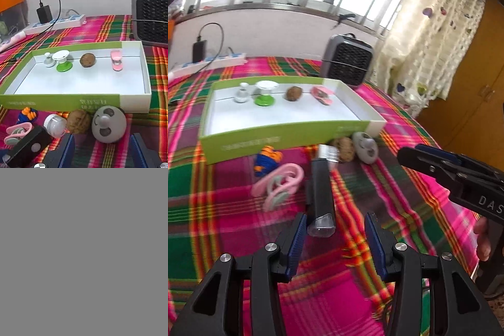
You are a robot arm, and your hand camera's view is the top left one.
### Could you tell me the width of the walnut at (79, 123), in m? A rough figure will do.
I'd put it at 0.03 metres.

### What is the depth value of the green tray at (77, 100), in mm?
About 194 millimetres from the camera.

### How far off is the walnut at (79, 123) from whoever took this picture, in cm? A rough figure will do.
About 18 centimetres from the camera.

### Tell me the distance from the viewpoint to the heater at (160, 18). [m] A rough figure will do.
About 0.26 metres from the camera.

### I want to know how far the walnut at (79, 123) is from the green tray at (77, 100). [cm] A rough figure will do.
Estimated: 3 centimetres.

